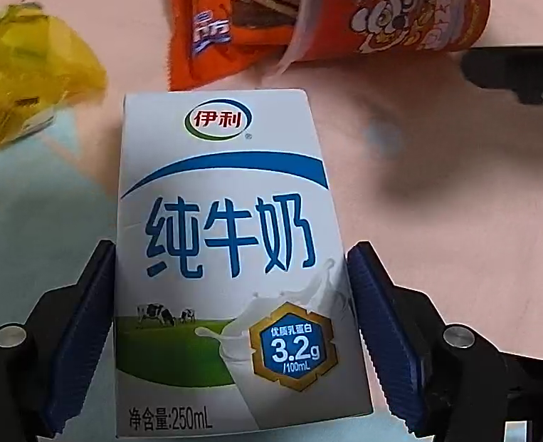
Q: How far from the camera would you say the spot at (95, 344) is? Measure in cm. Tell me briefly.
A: Roughly 9.2 centimeters.
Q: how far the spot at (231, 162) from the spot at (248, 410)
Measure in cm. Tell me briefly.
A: Roughly 6.9 centimeters in a straight line.
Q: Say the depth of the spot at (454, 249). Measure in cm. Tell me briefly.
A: Approximately 17.3 centimeters.
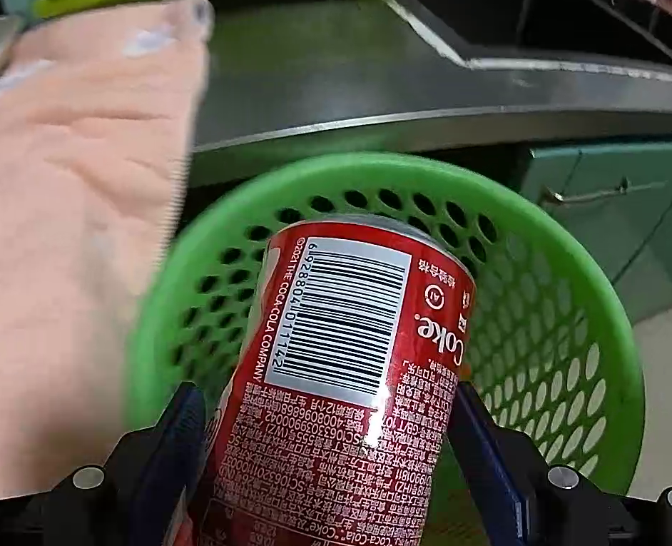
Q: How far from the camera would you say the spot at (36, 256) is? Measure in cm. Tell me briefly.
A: Roughly 18.2 centimeters.
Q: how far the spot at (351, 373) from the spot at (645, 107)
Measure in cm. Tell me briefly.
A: Roughly 41.4 centimeters in a straight line.
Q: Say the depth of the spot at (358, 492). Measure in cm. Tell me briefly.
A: Approximately 7.9 centimeters.
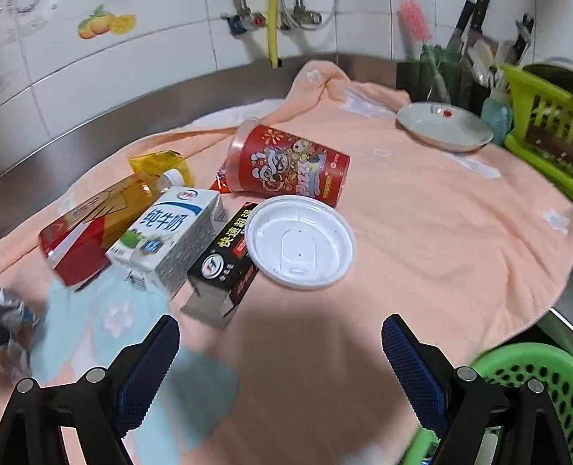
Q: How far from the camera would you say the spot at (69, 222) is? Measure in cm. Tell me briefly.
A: Roughly 21.3 centimeters.
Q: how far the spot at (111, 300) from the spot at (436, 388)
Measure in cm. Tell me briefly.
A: Roughly 26.5 centimeters in a straight line.
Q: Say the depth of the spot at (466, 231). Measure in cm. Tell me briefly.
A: Approximately 24.6 centimeters.
